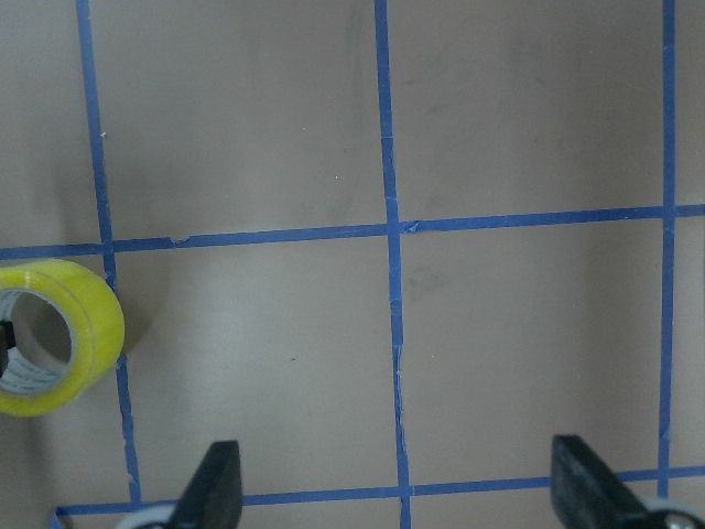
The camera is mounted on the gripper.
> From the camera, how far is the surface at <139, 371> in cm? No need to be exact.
45 centimeters
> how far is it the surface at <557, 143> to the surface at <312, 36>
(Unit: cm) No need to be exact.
22 centimeters
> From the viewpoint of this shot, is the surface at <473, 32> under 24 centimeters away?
nope
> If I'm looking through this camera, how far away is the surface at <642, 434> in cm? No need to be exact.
46 centimeters
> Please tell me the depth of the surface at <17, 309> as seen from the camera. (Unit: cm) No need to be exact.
44 centimeters
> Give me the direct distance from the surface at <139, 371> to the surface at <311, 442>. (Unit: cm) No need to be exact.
16 centimeters
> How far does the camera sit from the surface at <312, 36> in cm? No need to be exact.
41 centimeters
